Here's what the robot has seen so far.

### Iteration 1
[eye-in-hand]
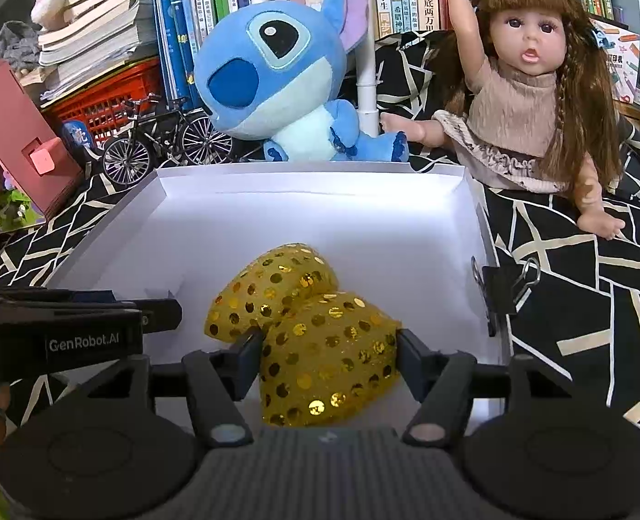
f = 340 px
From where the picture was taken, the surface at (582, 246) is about 22 centimetres away.
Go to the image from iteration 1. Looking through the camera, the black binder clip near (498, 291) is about 16 centimetres away.

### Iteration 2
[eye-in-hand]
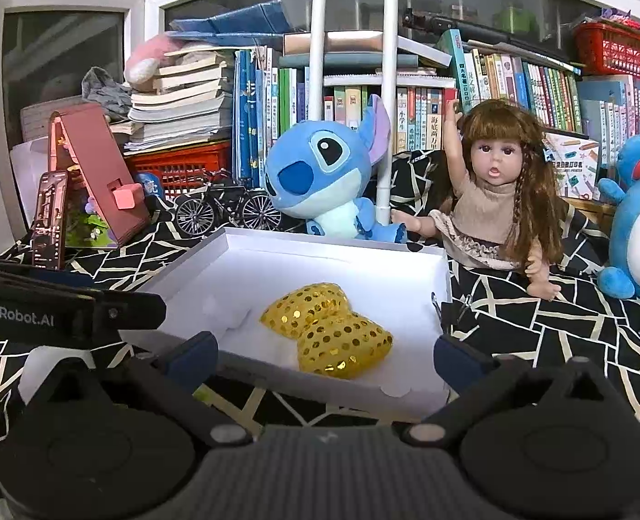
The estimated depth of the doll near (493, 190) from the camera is 38 centimetres.
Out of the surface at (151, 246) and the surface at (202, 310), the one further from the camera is the surface at (151, 246).

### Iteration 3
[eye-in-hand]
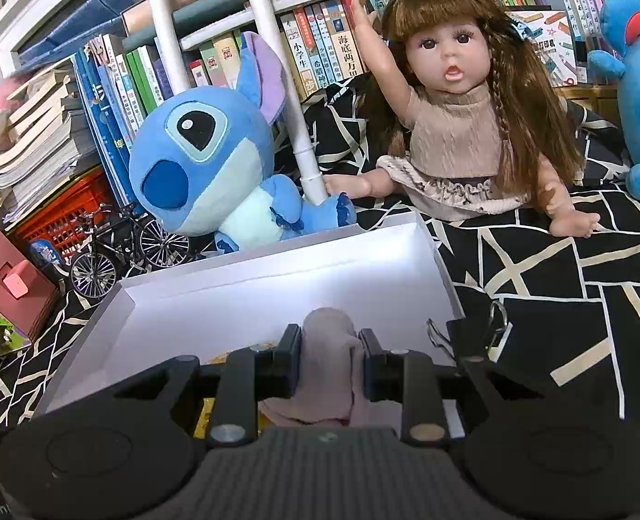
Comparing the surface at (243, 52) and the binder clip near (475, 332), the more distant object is the surface at (243, 52).

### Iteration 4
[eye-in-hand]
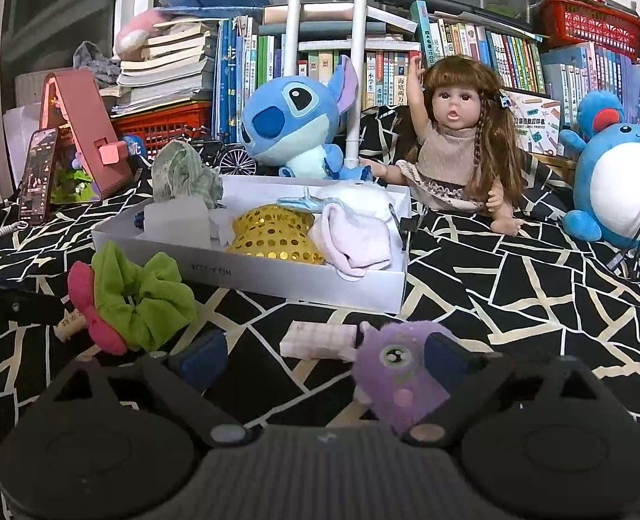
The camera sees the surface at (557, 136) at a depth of 45 centimetres.
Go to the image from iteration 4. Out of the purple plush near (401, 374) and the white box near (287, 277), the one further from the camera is the white box.
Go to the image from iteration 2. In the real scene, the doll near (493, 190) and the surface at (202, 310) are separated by 37 centimetres, point to point.

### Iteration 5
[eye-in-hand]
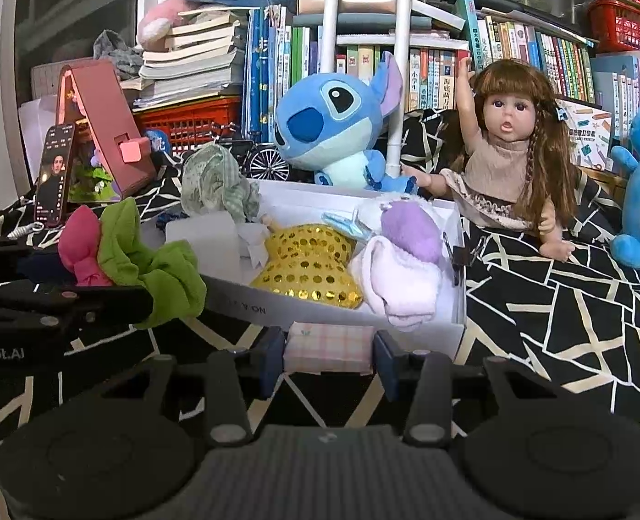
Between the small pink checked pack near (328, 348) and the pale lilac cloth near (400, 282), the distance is 11 centimetres.
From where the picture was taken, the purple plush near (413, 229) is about 26 centimetres away.
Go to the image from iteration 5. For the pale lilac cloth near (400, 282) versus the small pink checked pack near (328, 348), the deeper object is the pale lilac cloth.
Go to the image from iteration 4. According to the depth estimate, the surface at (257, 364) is 20 centimetres from the camera.

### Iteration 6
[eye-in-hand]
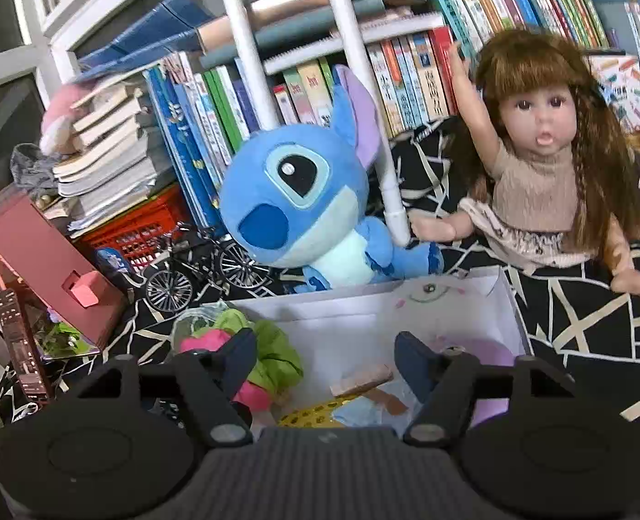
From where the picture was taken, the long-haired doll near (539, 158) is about 24 centimetres away.
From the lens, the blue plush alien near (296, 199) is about 26 centimetres away.
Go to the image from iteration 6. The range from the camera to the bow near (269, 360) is 24 centimetres.
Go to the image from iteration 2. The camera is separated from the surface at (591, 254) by 39 centimetres.
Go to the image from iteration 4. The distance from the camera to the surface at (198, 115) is 53 centimetres.
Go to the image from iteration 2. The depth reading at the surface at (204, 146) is 51 centimetres.
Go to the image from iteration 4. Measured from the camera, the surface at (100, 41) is 63 centimetres away.
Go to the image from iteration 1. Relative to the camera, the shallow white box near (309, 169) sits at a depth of 28 centimetres.
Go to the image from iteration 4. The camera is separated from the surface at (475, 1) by 58 centimetres.
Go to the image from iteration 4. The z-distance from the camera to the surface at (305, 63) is 51 centimetres.
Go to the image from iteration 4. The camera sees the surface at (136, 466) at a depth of 5 centimetres.
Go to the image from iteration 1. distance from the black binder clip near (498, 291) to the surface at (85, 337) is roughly 20 centimetres
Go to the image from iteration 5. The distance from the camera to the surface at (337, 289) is 24 centimetres.
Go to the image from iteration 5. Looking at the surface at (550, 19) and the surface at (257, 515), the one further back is the surface at (550, 19).
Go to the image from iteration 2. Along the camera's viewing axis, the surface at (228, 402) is 24 centimetres out.
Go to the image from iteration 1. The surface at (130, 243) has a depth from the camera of 28 centimetres.
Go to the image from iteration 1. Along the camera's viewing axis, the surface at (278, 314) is 17 centimetres out.
